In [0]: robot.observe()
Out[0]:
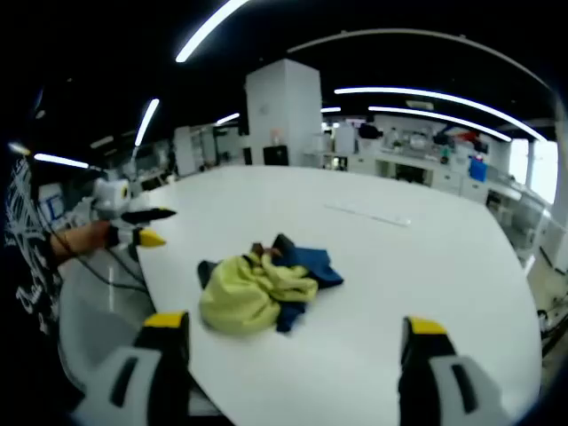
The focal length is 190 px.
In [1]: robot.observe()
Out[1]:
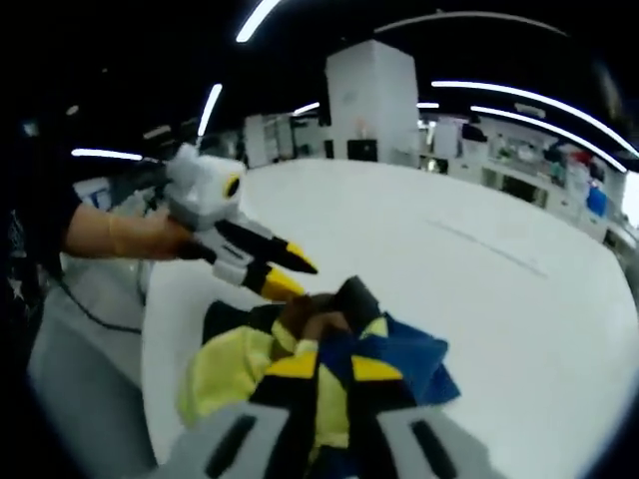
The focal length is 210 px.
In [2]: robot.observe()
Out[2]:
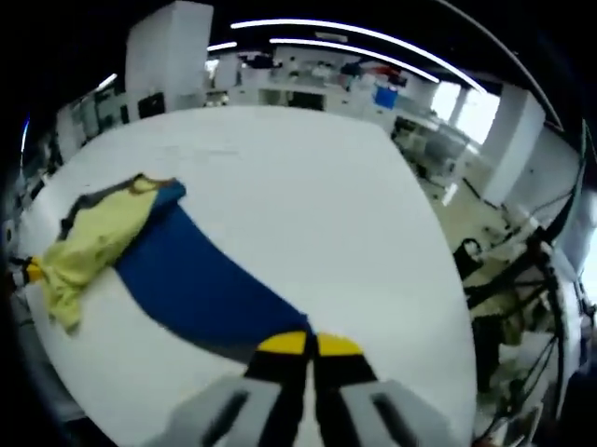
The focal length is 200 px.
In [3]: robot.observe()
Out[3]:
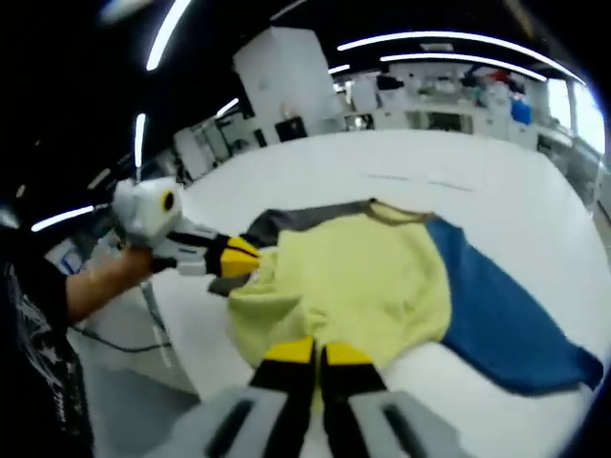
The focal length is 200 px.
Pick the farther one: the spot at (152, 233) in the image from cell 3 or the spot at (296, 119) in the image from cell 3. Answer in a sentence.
The spot at (296, 119) in the image from cell 3 sits farther back.
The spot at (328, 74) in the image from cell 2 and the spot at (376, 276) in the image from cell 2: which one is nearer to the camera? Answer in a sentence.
The closer one is the spot at (376, 276) in the image from cell 2.
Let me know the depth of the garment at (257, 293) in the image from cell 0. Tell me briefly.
Looks like 24.0 centimetres.
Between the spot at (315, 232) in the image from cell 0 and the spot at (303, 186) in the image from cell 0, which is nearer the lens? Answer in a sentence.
It looks like the spot at (315, 232) in the image from cell 0 is nearer.
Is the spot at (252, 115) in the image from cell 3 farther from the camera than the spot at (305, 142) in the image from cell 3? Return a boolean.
True
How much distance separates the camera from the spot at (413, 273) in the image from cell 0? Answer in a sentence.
The depth is 30.1 centimetres.
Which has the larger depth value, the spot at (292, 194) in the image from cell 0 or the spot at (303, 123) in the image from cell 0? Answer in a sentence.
The spot at (303, 123) in the image from cell 0 is farther.
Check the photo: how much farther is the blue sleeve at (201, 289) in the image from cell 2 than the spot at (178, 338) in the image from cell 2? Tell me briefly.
3.6 centimetres farther.
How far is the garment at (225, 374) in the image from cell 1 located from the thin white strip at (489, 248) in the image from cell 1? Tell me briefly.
~43.9 centimetres
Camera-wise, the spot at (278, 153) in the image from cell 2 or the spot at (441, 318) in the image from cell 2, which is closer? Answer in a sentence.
The spot at (441, 318) in the image from cell 2 is closer to the camera.
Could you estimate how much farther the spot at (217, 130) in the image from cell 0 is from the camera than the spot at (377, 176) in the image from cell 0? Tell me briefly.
291.6 centimetres more distance.
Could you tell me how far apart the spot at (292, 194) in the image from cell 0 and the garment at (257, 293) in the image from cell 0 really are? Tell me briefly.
Somewhere around 58.5 centimetres.
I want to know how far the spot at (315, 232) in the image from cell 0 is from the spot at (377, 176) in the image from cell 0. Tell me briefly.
Somewhere around 232.5 centimetres.
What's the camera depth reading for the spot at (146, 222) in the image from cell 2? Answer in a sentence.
It's about 23.1 centimetres away.
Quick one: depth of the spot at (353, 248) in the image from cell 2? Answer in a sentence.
The camera is 25.5 centimetres from the spot at (353, 248) in the image from cell 2.
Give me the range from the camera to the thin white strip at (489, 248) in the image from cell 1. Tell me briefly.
Estimated at 31.5 centimetres.
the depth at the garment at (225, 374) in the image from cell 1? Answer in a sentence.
That's 11.6 centimetres.
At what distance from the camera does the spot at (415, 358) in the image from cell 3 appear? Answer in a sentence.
It's roughly 16.1 centimetres from the lens.
